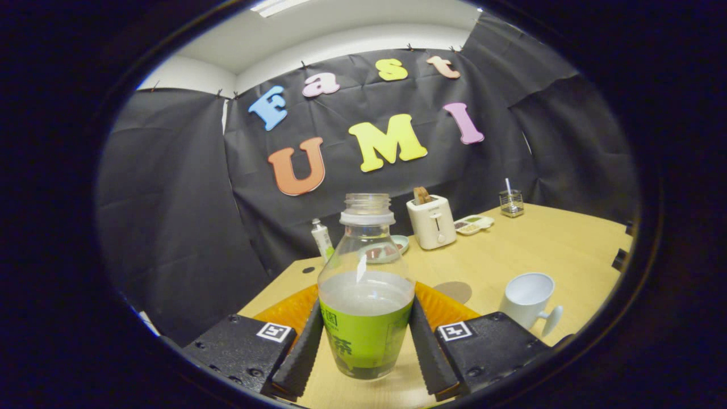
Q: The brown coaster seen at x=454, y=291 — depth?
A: 12.8 inches
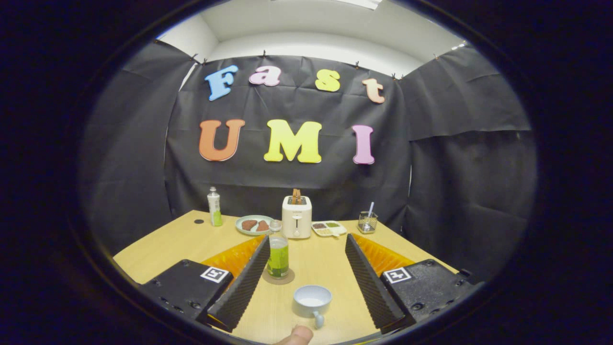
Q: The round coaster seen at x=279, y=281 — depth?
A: 12.6 inches
